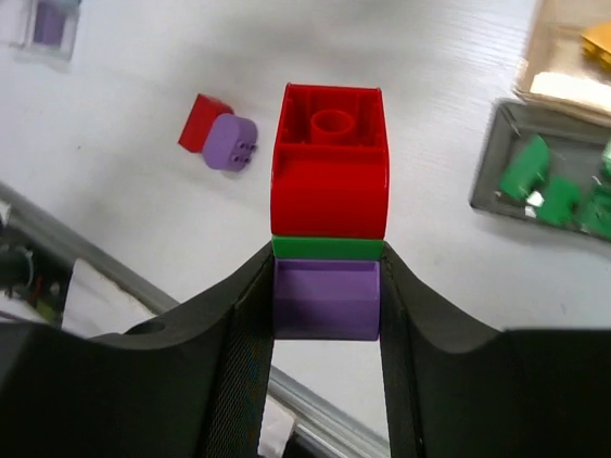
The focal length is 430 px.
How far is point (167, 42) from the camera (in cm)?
53.8
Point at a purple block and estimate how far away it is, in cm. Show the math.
Location: (323, 300)
Edges: (326, 261), (326, 339)
Apparent span = 339 − 261 = 78 px
Physical span ≈ 2.3 cm
Distance from the camera = focal length × physical span ÷ apparent span = 430 × 2.3 ÷ 78 = 12.7 cm
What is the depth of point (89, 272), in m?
0.601
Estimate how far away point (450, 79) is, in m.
0.377
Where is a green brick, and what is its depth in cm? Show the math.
Location: (288, 246)
Edges: (272, 247), (382, 250)
Apparent span = √((382 − 272)² + (250 − 247)²) = 110 px
Physical span ≈ 3.2 cm
Distance from the camera = focal length × physical span ÷ apparent span = 430 × 3.2 ÷ 110 = 12.5 cm
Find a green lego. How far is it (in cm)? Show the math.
Location: (526, 170)
Edges: (507, 193), (547, 148)
Apparent span = √((547 − 507)² + (193 − 148)²) = 60 px
Physical span ≈ 4.4 cm
Distance from the camera = focal length × physical span ÷ apparent span = 430 × 4.4 ÷ 60 = 31.5 cm
